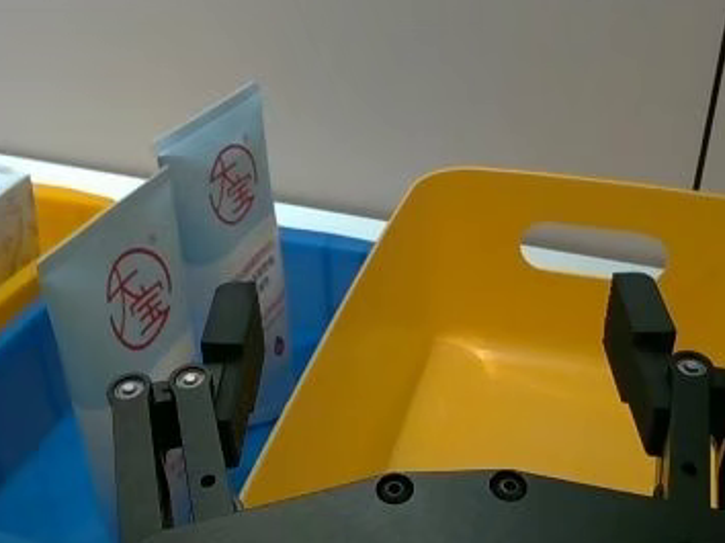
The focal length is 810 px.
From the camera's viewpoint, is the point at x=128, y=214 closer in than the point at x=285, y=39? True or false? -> true
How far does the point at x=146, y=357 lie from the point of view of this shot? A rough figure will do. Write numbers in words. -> thirty-three centimetres
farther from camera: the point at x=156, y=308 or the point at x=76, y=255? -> the point at x=156, y=308
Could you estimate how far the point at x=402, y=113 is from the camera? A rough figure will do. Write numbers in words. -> sixty centimetres
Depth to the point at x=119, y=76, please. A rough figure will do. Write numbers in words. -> sixty-seven centimetres
